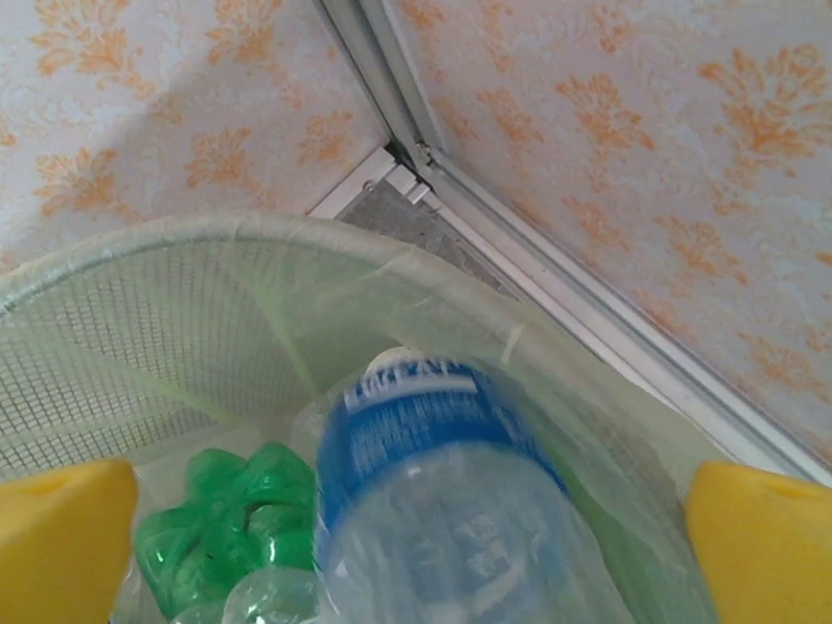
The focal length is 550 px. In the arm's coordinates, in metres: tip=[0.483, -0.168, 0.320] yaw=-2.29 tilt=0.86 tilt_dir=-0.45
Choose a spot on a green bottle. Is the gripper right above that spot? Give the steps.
Green bottle: pixel (242, 521)
Spot straight below the gripper: (436, 488)
Gap right in the image: about -0.079 m
Gap up in the image: about -0.010 m
Image right, in the arm's axes = (cos(yaw), sin(yaw)) = (cos(-2.29), sin(-2.29)) = (-0.659, -0.752)
Image up, in the arm's axes = (-sin(yaw), cos(yaw)) = (0.752, -0.659)
Move = gap right * image right + gap up * image up = -0.079 * (-0.659, -0.752) + (-0.010) * (0.752, -0.659) = (0.045, 0.066) m
Goal = tip + move = (0.483, -0.168) + (0.045, 0.066) = (0.528, -0.102) m
Distance to move = sqrt(0.045^2 + 0.066^2) = 0.080 m
Lined up (within 0.02 m)? 0.080 >= 0.02, so no
